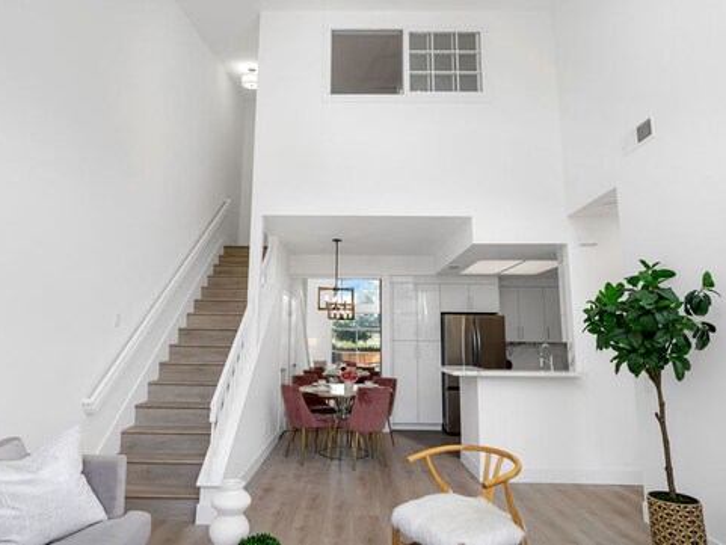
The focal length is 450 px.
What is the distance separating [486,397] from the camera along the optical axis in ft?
15.4

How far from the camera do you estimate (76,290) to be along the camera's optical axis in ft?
10.9

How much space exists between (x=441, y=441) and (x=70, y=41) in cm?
614

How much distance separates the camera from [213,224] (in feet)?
20.7

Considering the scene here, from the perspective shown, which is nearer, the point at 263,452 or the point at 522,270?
the point at 263,452

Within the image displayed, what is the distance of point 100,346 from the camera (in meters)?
3.64

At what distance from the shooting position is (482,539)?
6.67 feet

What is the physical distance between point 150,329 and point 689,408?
4.47 meters

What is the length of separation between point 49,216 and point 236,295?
2.92 metres

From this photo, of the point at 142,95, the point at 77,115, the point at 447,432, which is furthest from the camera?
the point at 447,432

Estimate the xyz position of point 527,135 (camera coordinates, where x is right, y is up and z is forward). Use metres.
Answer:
(1.79, 1.50, 4.97)

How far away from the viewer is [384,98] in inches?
197

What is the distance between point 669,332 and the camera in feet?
8.99

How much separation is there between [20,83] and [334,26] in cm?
348

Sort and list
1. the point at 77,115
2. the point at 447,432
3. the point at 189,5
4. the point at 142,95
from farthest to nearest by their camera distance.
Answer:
1. the point at 447,432
2. the point at 189,5
3. the point at 142,95
4. the point at 77,115

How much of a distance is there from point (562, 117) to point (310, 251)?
3.89 m

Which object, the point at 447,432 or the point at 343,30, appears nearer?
the point at 343,30

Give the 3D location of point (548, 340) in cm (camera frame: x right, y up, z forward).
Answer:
(323, -119, 793)

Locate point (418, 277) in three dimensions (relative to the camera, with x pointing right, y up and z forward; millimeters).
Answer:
(918, -78, 7465)

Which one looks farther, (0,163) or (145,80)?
(145,80)

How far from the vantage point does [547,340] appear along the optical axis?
792 centimetres

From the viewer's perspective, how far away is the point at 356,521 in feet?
11.2

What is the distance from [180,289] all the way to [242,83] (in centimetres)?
371
